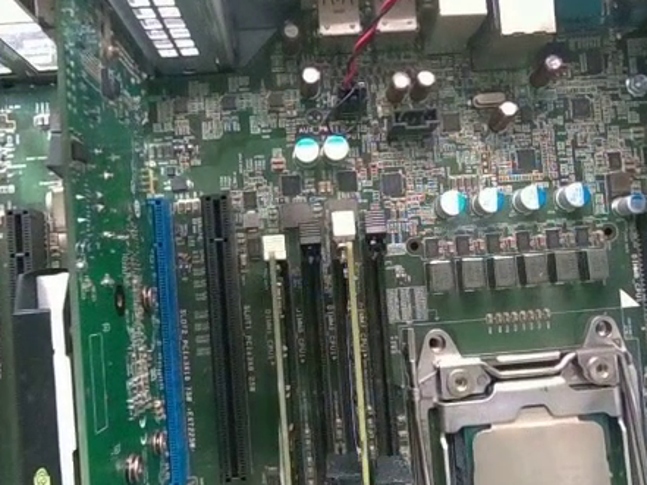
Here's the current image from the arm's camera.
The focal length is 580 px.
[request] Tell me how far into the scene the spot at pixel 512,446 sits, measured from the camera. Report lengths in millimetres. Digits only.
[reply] 181
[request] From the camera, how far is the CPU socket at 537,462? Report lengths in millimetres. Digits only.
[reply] 181
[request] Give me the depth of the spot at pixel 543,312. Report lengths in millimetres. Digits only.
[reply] 191
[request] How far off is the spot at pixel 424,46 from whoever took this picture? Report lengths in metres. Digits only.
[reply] 0.190
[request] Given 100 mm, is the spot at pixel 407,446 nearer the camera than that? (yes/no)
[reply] No.
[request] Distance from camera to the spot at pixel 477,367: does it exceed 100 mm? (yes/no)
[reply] Yes.
